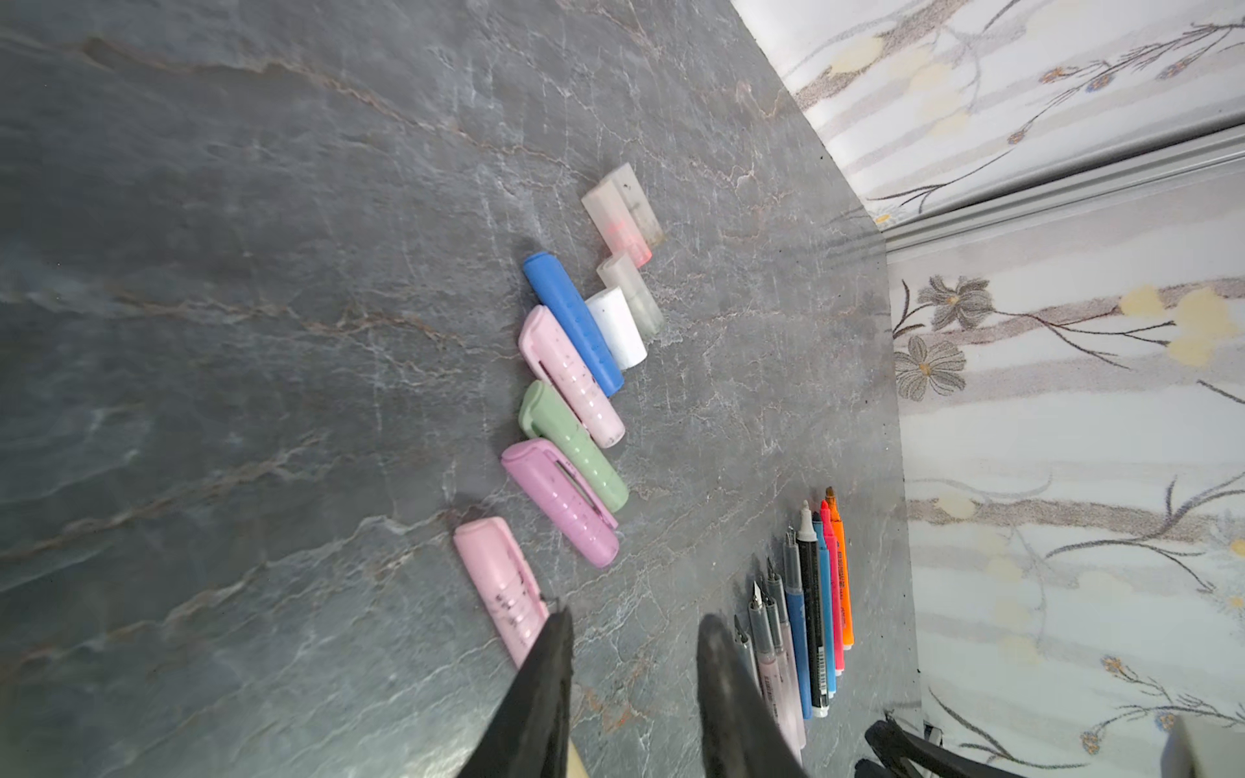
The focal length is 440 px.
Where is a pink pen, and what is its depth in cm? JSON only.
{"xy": [546, 349], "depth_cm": 15.3}
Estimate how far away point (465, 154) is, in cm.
14.5
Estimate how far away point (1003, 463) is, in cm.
63.0
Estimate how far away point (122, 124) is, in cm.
8.7
